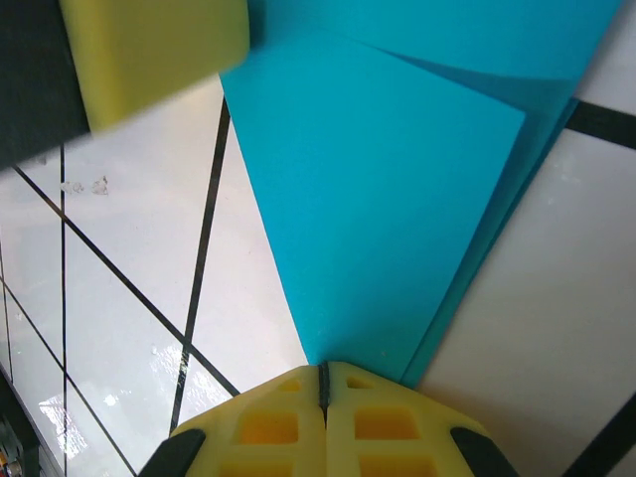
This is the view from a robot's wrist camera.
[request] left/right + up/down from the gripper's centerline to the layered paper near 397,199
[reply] Translate 1.3 centimetres to the right and 4.7 centimetres up.
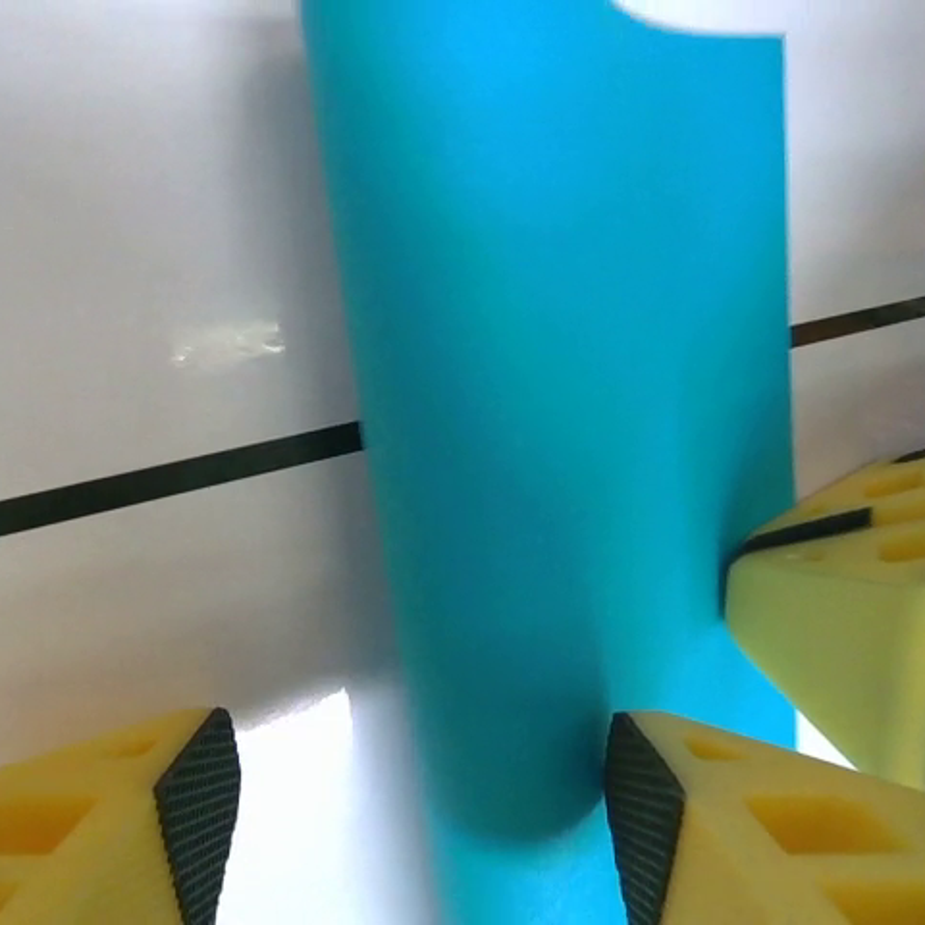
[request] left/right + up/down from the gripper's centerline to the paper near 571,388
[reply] Translate 2.0 centimetres to the right and 3.6 centimetres up.
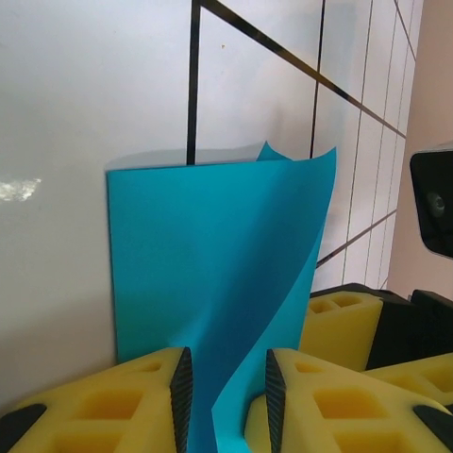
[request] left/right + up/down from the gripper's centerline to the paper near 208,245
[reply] Translate 0.6 centimetres to the left and 2.2 centimetres up.
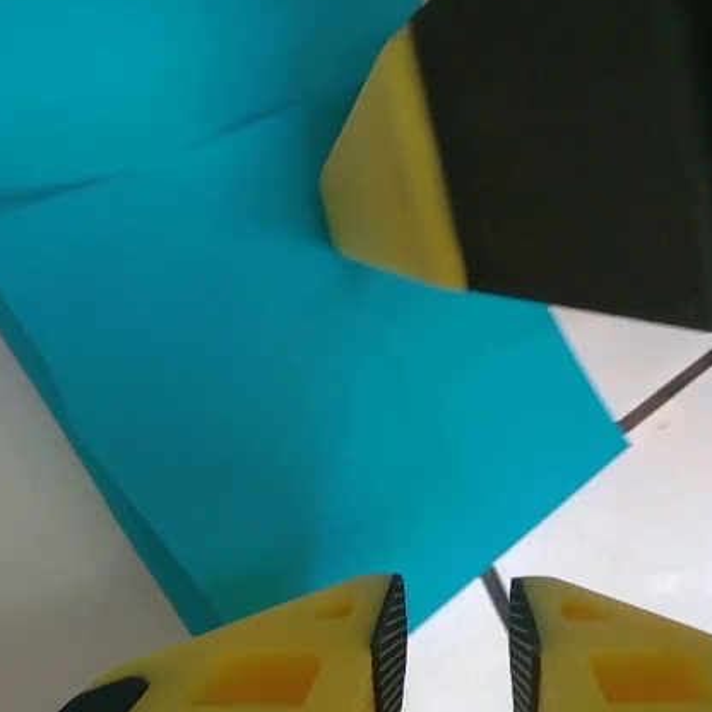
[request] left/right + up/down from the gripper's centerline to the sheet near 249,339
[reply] Translate 3.6 centimetres to the left and 2.3 centimetres up.
